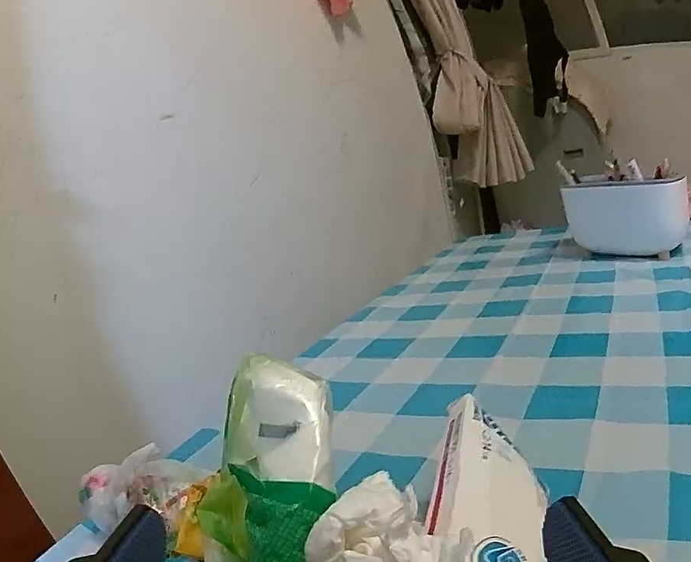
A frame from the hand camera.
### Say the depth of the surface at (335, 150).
1113 millimetres

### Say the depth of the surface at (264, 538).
166 millimetres

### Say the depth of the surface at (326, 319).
1009 millimetres

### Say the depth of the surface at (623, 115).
2101 millimetres

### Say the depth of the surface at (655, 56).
1914 millimetres

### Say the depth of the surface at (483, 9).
1704 millimetres

